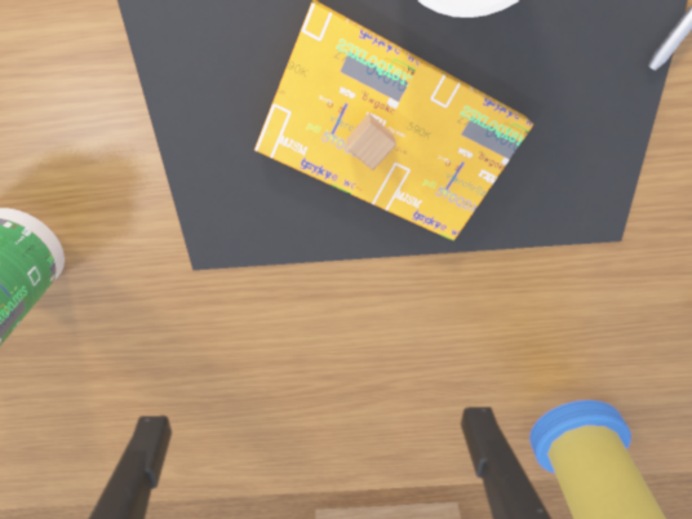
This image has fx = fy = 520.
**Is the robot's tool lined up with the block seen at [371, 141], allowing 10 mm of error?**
nope

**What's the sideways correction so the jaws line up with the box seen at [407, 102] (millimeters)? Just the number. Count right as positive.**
58

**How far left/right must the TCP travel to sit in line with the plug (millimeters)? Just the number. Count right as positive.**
216

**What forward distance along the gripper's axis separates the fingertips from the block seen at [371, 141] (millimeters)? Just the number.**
214

